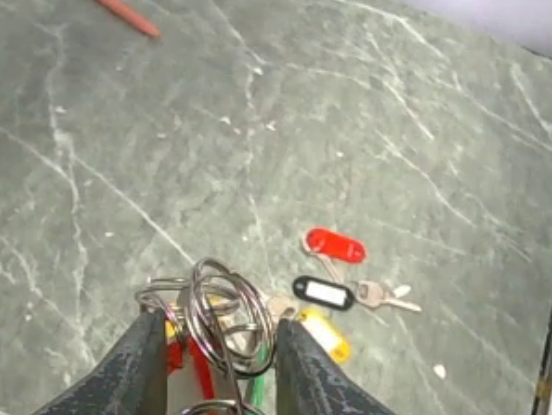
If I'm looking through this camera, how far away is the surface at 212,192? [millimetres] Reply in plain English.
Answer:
Relative to the camera, the surface at 212,192 sits at a depth of 614 mm.
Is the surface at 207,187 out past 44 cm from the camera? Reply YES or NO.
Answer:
YES
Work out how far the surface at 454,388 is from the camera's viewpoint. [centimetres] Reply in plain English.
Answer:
The camera sees the surface at 454,388 at a depth of 54.3 cm.
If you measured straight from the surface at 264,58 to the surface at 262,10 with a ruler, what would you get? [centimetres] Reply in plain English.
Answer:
Going straight from the surface at 264,58 to the surface at 262,10 covers 7.6 cm.
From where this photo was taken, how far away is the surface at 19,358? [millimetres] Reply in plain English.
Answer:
The distance from the camera to the surface at 19,358 is 490 mm.
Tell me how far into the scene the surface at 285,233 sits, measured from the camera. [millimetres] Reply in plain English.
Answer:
The estimated depth of the surface at 285,233 from the camera is 602 mm.
